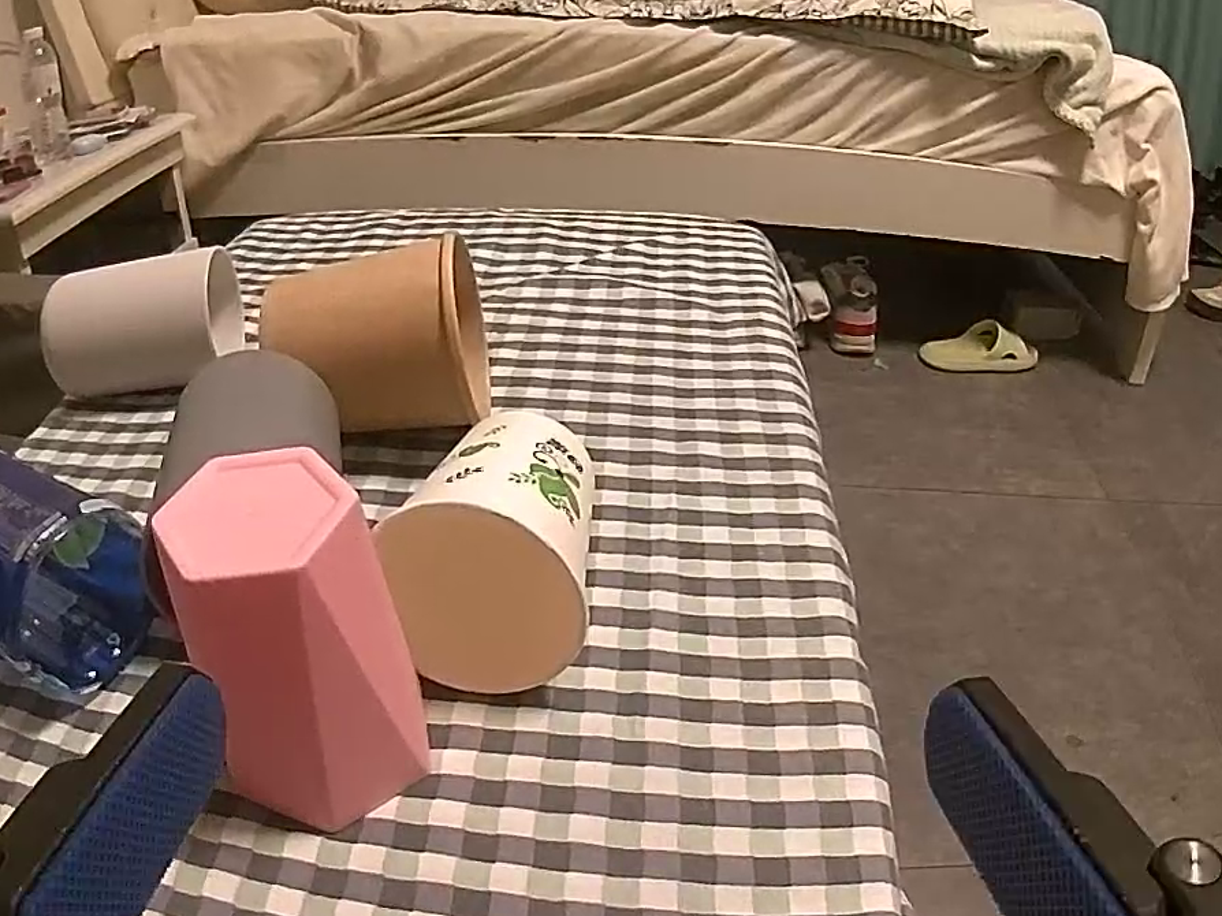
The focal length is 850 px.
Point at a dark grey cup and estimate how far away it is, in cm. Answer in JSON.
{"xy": [253, 424], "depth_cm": 27.0}
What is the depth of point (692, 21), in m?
1.215
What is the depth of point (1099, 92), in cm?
110.5
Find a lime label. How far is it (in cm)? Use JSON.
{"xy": [21, 554], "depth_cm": 21.4}
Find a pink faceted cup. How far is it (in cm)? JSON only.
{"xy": [294, 622], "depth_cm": 17.9}
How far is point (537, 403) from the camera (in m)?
0.395
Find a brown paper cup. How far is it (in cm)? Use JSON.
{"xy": [376, 349], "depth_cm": 32.8}
